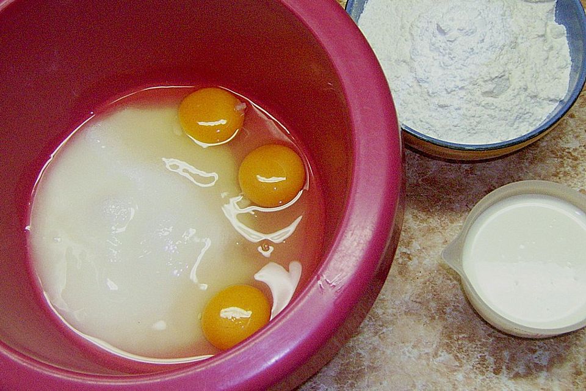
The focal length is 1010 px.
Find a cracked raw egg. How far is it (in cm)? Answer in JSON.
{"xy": [234, 315], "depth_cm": 55.9}
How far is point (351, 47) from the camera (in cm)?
50.9
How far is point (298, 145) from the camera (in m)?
0.61
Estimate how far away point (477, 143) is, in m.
0.59
